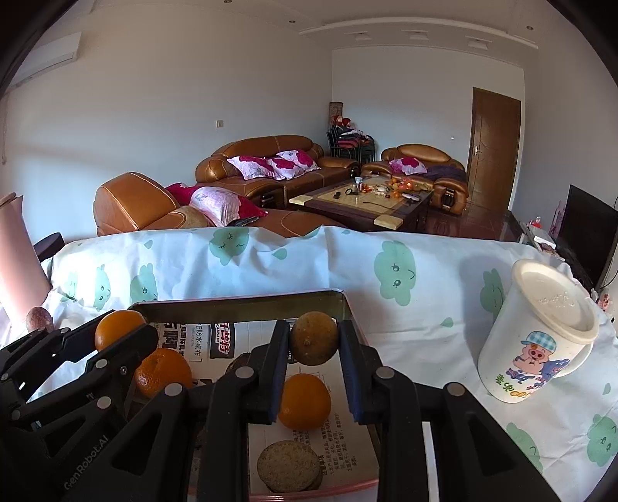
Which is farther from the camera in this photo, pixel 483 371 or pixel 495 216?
pixel 495 216

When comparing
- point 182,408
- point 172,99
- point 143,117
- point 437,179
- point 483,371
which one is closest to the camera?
point 182,408

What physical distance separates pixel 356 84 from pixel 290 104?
1498mm

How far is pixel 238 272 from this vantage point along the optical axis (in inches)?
8.67

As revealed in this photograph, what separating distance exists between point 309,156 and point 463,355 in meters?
3.35

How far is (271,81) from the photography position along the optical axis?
8.447 ft

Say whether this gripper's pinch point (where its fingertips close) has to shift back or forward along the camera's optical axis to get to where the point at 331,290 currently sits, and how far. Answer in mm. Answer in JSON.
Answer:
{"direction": "forward", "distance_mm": 67}

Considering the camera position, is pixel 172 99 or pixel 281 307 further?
pixel 172 99

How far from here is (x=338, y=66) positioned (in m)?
3.33

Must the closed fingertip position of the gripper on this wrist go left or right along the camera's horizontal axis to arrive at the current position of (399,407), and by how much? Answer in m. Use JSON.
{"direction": "right", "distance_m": 0.025}

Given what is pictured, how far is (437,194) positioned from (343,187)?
162.9cm

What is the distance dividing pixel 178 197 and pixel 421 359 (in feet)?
4.71

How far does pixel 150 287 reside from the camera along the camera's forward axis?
233 mm

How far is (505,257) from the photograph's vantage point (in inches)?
8.66

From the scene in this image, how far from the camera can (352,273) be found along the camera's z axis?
0.725 feet

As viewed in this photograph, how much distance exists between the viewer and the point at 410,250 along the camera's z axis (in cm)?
22.4

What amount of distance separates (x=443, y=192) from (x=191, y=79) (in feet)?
10.96

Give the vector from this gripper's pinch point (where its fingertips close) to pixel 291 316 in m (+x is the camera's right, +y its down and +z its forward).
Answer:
(-0.019, 0.009, 0.082)

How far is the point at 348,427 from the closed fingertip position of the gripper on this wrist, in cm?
7.7

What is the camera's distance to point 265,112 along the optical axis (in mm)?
2749

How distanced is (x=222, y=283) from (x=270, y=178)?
7.178 feet

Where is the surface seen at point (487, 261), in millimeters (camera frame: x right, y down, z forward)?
(201, -5, 217)

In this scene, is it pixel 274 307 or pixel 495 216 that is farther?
pixel 495 216

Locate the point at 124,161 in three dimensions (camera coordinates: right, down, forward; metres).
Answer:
(-1.770, -0.995, 1.560)

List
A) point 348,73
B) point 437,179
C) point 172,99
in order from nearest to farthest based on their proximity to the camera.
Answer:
point 172,99, point 437,179, point 348,73

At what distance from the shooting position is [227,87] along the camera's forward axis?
83.57 inches

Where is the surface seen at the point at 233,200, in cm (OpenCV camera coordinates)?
(-45.5, -37.9, 129.5)
